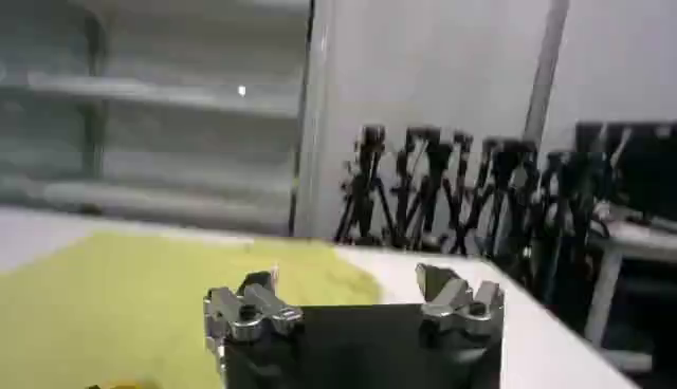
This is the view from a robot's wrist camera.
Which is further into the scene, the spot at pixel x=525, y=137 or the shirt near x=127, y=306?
the spot at pixel x=525, y=137
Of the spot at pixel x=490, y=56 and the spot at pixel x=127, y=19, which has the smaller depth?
the spot at pixel x=127, y=19
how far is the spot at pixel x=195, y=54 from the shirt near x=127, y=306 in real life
141 cm
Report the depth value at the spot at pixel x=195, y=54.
149 cm
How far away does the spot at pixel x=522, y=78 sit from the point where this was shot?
172 cm
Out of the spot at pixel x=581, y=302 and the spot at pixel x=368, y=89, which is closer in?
the spot at pixel x=581, y=302
